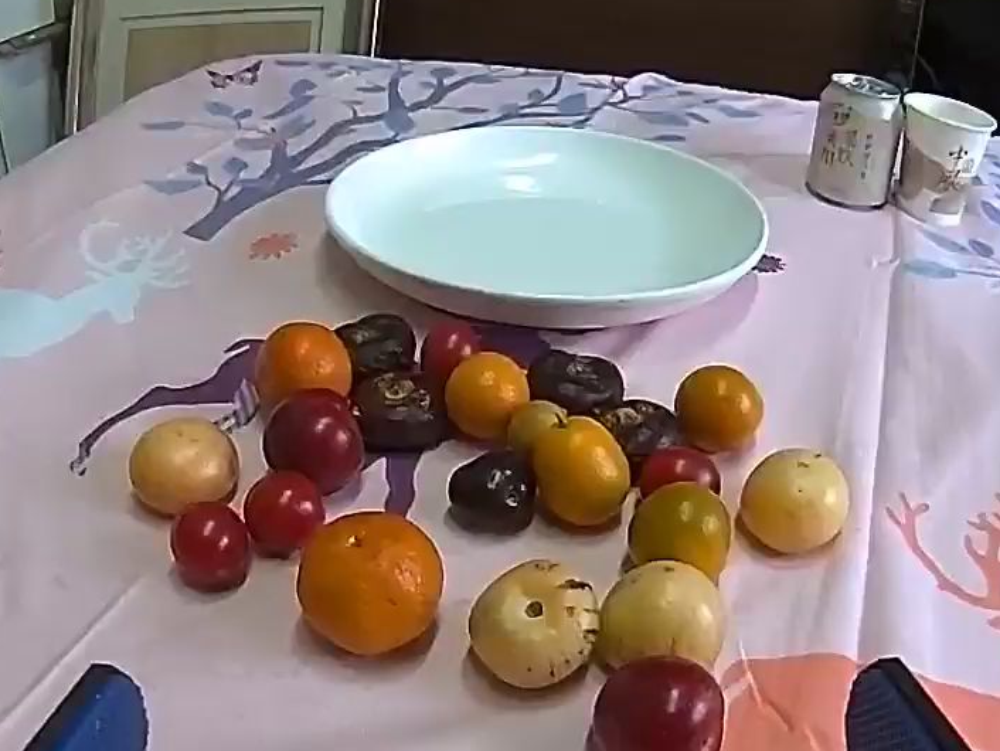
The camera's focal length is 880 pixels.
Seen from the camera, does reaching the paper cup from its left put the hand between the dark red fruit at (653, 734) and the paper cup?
yes

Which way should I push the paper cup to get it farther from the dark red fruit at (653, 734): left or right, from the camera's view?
right

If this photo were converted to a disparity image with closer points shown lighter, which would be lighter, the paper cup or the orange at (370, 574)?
the orange

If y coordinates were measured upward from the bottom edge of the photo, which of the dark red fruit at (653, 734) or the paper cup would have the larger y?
the paper cup

